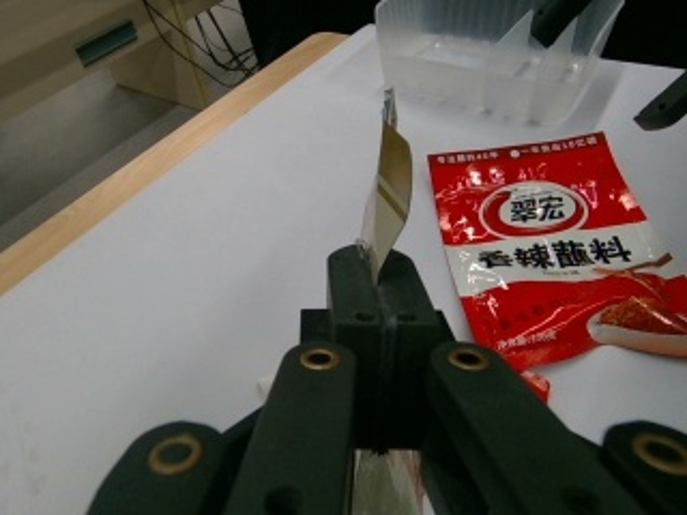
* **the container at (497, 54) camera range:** 51 cm.
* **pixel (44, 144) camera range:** 172 cm.
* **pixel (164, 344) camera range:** 35 cm.
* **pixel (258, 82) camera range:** 66 cm.
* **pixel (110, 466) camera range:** 29 cm.
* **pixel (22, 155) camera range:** 169 cm.
